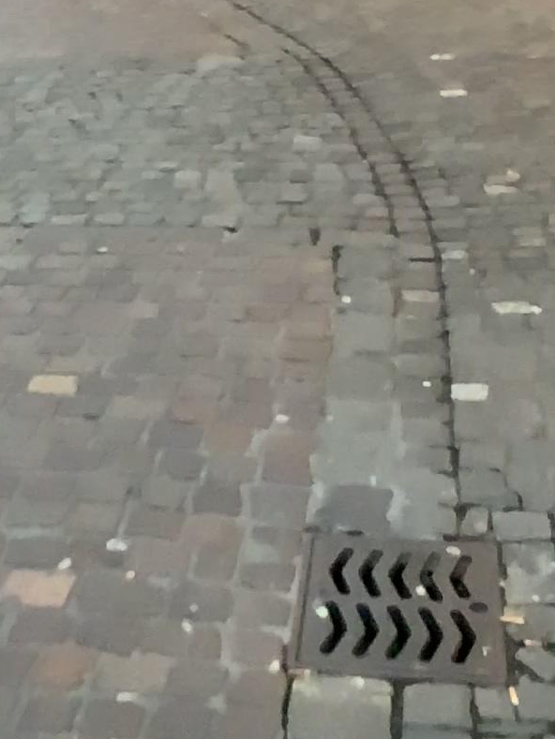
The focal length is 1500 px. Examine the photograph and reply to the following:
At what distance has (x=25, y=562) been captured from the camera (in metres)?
2.49

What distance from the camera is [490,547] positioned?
2583mm

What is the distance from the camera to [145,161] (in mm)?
4686

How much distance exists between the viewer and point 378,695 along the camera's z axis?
2.19 m

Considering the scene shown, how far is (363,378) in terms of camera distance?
10.6 ft

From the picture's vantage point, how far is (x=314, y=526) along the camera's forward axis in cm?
264

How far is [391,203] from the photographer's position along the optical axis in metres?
4.30

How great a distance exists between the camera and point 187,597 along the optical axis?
2408 mm
